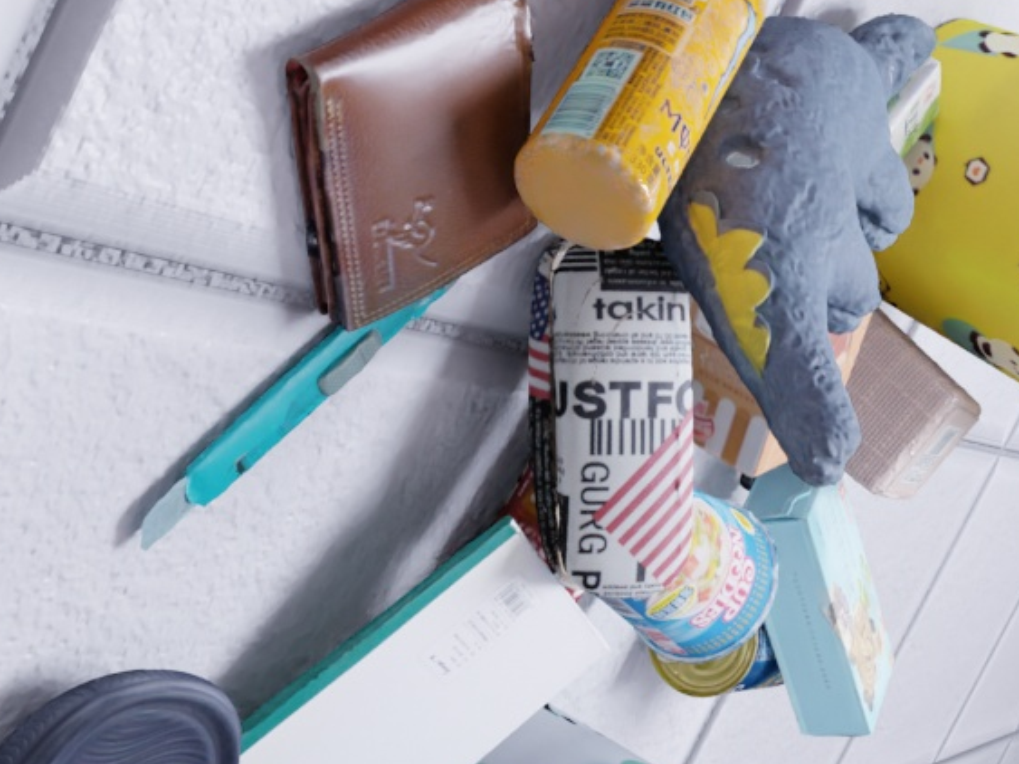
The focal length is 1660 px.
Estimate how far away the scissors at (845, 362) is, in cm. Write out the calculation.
Opposite edges: (868, 313), (742, 475)
True span across the view ~ 13.6 cm
Apparent span = sqrt((868 - 742)**2 + (475 - 313)**2) = 205 px
Distance = focal length * true span / apparent span = 1660 * 13.6 / 205 = 110.1 cm
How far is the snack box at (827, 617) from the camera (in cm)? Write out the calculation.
Opposite edges: (785, 464), (857, 738)
True span across the view ~ 17.8 cm
Apparent span = sqrt((857 - 785)**2 + (738 - 464)**2) = 283 px
Distance = focal length * true span / apparent span = 1660 * 17.8 / 283 = 104.4 cm
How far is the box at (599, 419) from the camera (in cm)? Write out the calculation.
Opposite edges: (606, 250), (615, 596)
True span across the view ~ 15.8 cm
Apparent span = sqrt((615 - 606)**2 + (596 - 250)**2) = 346 px
Distance = focal length * true span / apparent span = 1660 * 15.8 / 346 = 75.8 cm
